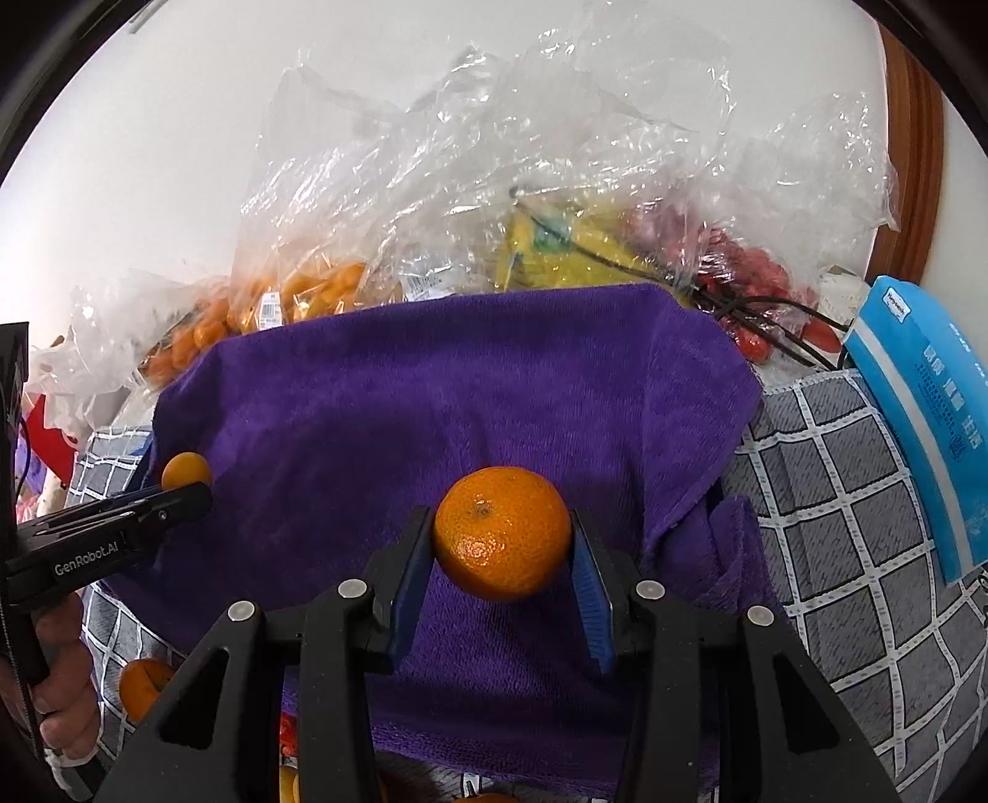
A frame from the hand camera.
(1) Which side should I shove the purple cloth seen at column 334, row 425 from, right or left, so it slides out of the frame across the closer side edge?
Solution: Right.
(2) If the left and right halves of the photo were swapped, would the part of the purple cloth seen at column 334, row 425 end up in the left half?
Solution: No.
